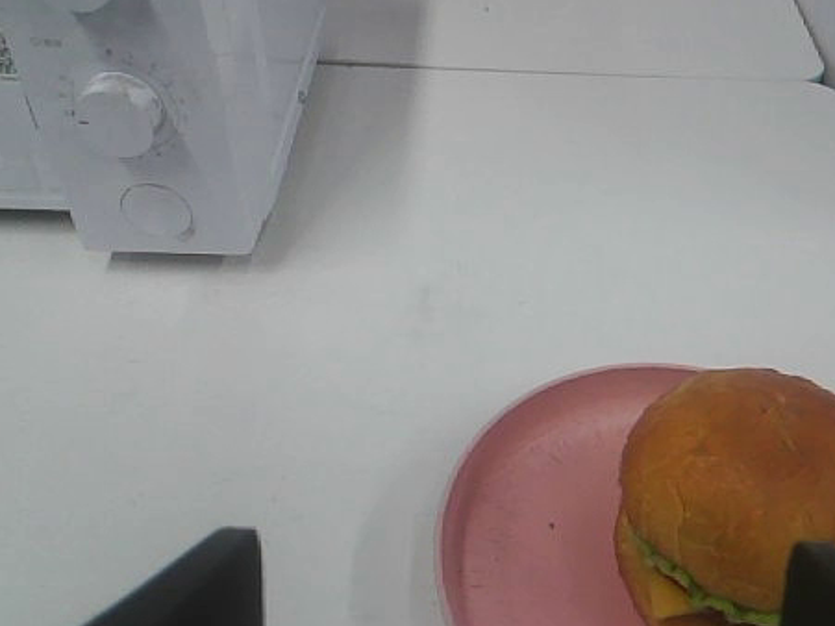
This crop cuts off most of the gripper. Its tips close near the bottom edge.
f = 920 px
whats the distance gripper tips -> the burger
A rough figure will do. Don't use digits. Nineteen centimetres
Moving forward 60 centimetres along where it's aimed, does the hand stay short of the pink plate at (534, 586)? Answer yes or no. No
